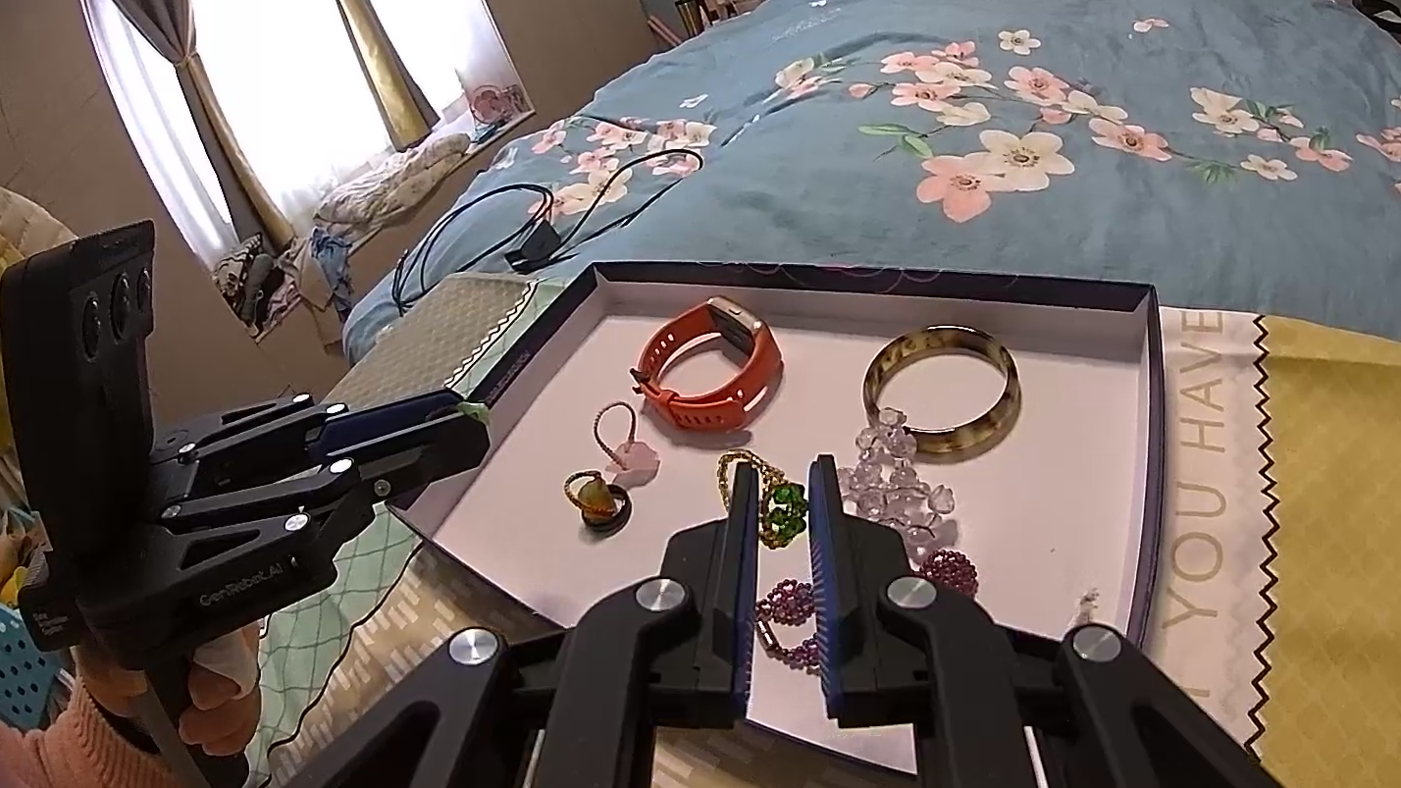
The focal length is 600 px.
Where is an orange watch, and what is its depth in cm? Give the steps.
Position in the image: (712, 412)
Edges: (670, 420), (748, 311)
Size in pixels = sqrt((748 - 670)**2 + (420 - 311)**2) = 134 px
Actual size ~ 6.0 cm
Distance = focal length * actual size / size in pixels = 600 * 6.0 / 134 = 26.9 cm
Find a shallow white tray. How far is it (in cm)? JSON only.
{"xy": [1061, 509], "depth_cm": 18.1}
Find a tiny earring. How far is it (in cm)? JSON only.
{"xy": [636, 465], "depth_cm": 24.7}
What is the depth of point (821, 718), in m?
0.153
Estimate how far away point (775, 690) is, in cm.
16.4
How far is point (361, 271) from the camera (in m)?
1.746
